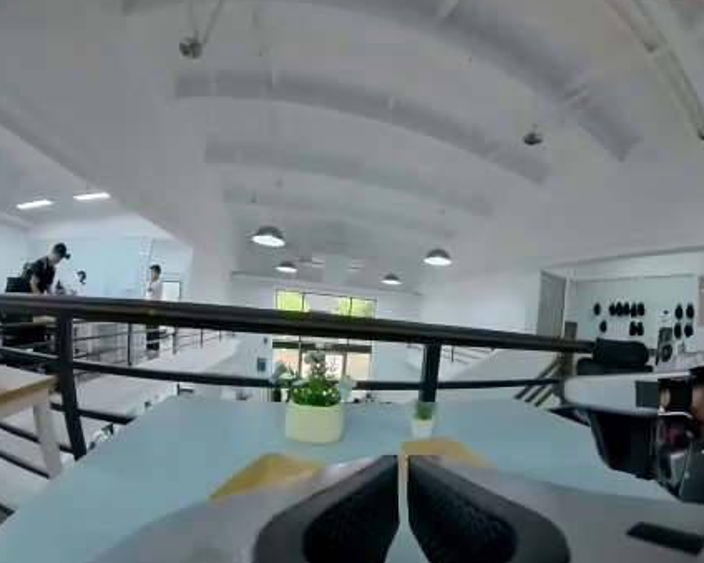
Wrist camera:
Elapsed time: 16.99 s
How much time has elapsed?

16.99 s

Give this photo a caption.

A gripper reaches over a pale blue table with two potted plants beside a dark railing.

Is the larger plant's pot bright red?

No, it's pale yellow.

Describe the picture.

A wide-angle view from a gripper shows potted plants on a light blue table by a black railing, with people at the left and a bright white hall with hanging lamps beyond.

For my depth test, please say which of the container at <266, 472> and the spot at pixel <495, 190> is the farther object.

spot at pixel <495, 190>

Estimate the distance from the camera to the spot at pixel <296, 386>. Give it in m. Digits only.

0.49

